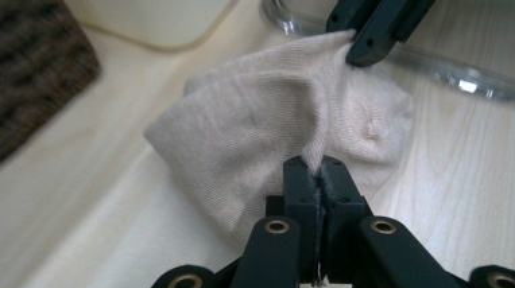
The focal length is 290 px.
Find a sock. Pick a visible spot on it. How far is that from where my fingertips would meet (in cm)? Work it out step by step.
Where the fingertips would meet: pixel (310, 181), depth ≈ 11.4 cm
Sock: pixel (258, 121), depth ≈ 9.5 cm
Ahead = object depth - fingertip depth = 9.5 - 11.4 = -1.9 cm
Right of the fingertips ≈ -1.9 cm
Down from the fingertips ≈ -2.0 cm
Total distance = √(ahead² + right² + down²) = √((-1.9)² + (-1.9)² + (-2.0)²) = 3.3 cm
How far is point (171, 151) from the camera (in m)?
0.097
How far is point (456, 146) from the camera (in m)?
0.159
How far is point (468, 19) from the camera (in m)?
0.214
